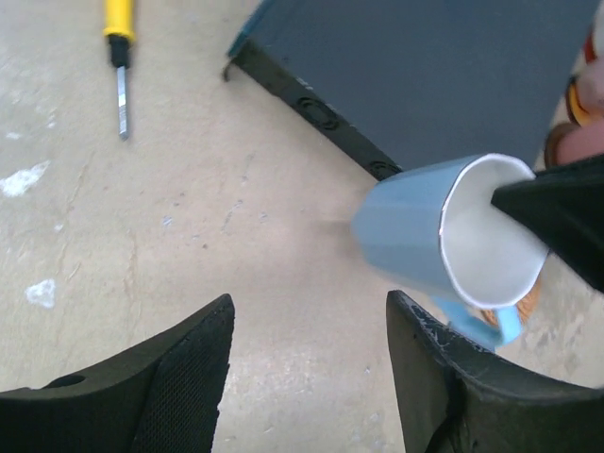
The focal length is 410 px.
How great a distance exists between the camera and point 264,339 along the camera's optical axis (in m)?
0.320

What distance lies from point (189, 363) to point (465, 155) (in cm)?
32.3

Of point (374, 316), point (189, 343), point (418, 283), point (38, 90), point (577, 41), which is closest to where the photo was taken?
point (189, 343)

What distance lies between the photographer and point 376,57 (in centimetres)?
31.7

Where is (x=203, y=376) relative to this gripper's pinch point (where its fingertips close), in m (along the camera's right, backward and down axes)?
(-0.030, 0.039, 0.013)

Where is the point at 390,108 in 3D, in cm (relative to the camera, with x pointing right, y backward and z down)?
(7.1, -32.1, -9.5)

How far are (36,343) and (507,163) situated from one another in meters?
0.298

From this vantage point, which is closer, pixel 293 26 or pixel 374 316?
pixel 293 26

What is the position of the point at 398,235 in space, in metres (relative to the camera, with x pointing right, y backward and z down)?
(0.053, -0.219, 0.005)

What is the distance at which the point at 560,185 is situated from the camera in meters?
0.192

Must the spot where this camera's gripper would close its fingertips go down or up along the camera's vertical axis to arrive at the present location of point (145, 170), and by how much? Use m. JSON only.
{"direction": "up", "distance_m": 0.065}

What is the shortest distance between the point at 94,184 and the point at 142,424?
23.7 centimetres

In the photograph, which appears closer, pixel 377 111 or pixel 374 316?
pixel 377 111

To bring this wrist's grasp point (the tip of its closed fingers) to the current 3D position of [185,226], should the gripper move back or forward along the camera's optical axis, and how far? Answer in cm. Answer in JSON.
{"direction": "forward", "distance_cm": 15.0}

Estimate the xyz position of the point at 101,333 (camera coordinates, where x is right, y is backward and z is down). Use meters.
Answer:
(-0.131, -0.275, 0.070)

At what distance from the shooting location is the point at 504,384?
0.064 metres

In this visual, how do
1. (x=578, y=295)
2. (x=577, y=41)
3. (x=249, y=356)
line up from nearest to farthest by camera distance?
(x=249, y=356) < (x=577, y=41) < (x=578, y=295)

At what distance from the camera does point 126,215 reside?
28.4 centimetres

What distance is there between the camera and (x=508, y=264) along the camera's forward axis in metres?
0.228

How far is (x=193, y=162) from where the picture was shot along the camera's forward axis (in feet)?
0.991

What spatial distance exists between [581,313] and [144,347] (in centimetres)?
56.3

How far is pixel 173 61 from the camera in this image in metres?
0.298

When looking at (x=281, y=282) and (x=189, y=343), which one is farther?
(x=281, y=282)

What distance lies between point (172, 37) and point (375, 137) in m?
0.165

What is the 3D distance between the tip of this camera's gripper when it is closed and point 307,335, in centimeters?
19.7

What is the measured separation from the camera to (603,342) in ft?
1.657

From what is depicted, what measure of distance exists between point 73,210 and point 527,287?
28.1 cm
